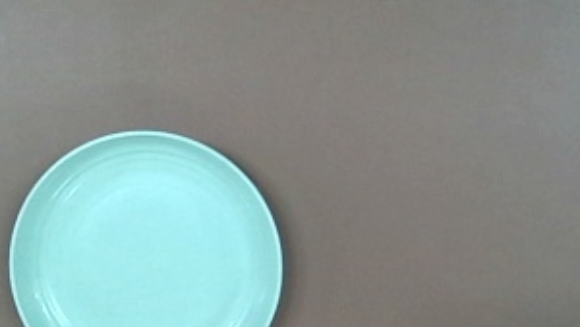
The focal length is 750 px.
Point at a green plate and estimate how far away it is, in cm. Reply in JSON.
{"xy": [145, 244], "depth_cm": 56.4}
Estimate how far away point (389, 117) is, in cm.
55.1
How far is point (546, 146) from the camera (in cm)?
55.1
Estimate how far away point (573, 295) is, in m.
0.565
